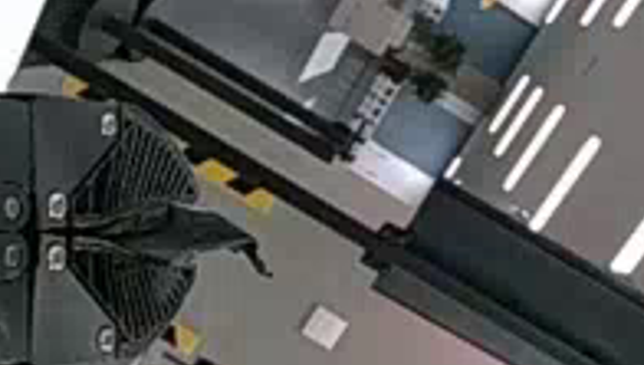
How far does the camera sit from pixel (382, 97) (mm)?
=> 9105 millimeters
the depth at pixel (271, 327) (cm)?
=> 241.5 centimeters
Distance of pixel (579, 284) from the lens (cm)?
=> 160.9 centimeters
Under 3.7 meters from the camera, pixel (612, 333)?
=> yes
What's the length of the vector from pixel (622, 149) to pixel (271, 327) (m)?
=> 3.520 meters
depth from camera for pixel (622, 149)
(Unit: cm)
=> 493.8 centimeters
